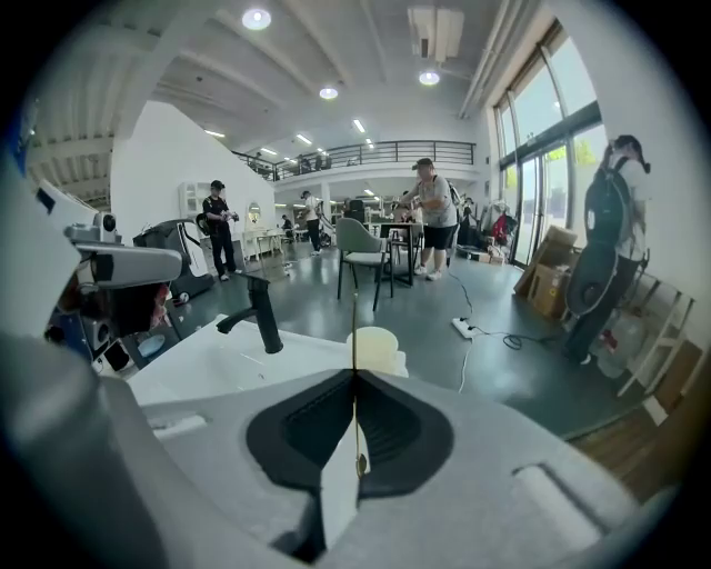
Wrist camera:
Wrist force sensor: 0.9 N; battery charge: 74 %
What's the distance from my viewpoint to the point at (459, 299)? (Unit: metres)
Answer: About 1.63 meters
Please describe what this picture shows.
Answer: The picture is a fisheye view from a gripper in a bright, high-ceilinged indoor space, where several people stand among chairs, tables and equipment, with tall windows on the right and a railed upper level at the back.
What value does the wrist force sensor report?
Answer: 0.9 N
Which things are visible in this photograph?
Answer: Several people, a chair, tables, cardboard boxes, a power strip with cables, large windows, ceiling lights and an upper-level railing are visible.
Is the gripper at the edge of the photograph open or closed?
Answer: The gripper appears to be closed, as its jaws meet near the centre of the view.
